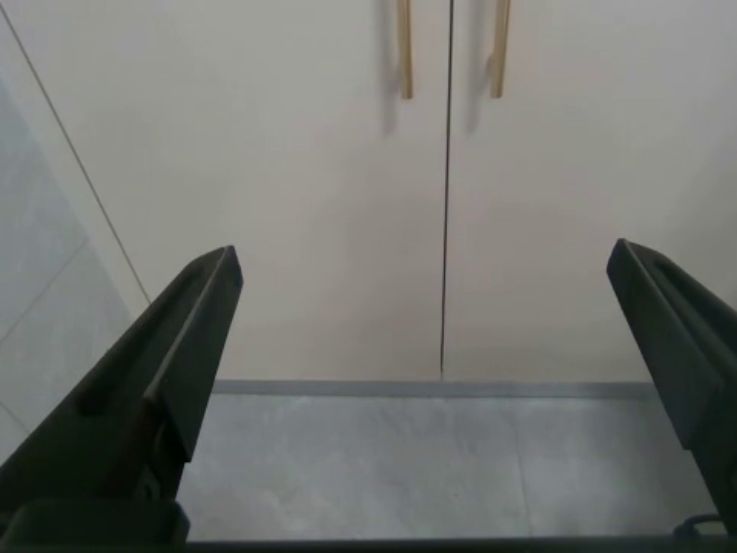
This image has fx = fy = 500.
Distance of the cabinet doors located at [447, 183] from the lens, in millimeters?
Roughly 516 millimeters from the viewpoint.

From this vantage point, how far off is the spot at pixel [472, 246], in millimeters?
About 568 millimeters.

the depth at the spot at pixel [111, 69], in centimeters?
About 46.3 centimeters.

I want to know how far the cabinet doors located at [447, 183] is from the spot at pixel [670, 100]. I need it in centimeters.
It comes to 21.4 centimeters.

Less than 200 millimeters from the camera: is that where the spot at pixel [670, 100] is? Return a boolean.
False

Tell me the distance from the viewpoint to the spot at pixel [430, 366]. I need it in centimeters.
About 72.6 centimeters.

